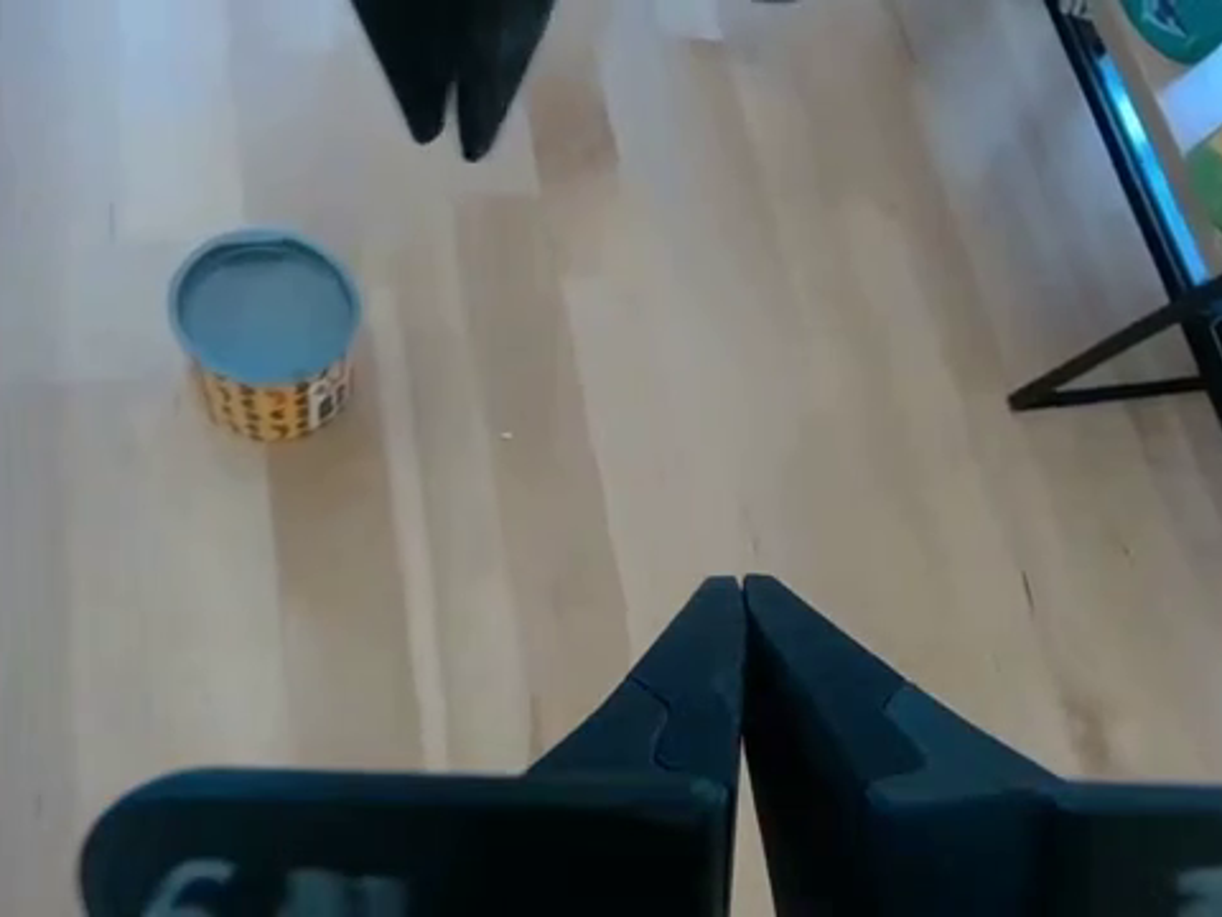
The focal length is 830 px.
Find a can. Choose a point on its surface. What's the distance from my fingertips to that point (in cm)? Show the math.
Where the fingertips would meet: pixel (733, 611), depth ≈ 11.0 cm
Can: pixel (260, 291), depth ≈ 31.0 cm
Forward = object depth − fingertip depth = 31.0 − 11.0 = 20.0 cm
Right of the fingertips ≈ -15.9 cm
Down from the fingertips ≈ -8.5 cm
Distance = √(forward² + right² + down²) = √(20.0² + (-15.9)² + (-8.5)²) = 26.9 cm
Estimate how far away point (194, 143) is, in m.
0.376
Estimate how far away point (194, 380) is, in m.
0.341
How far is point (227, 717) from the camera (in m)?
0.306
